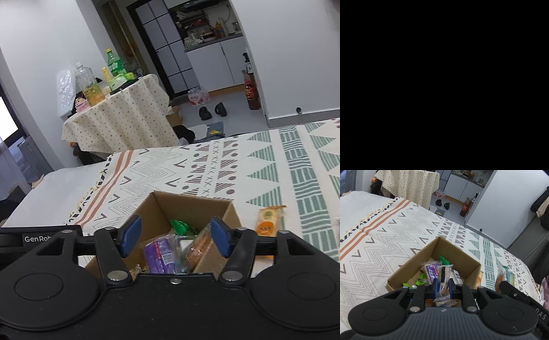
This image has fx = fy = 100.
**Question:** the purple packet near (431,271) or the point at (393,228) nearer to camera
**Answer:** the purple packet near (431,271)

**Question:** For the brown-striped packet near (444,276) and the patterned bedspread near (392,232), which is farther from the camera?
**Answer:** the patterned bedspread

**Question:** What distance is the point at (434,291) from the camera at?
**Answer:** 9.8 cm

**Question:** If I'm looking through this camera, how far away is the point at (516,253)?
**Answer:** 127.9 cm

**Question:** please estimate depth for the point at (463,199)
**Answer:** 223.7 cm

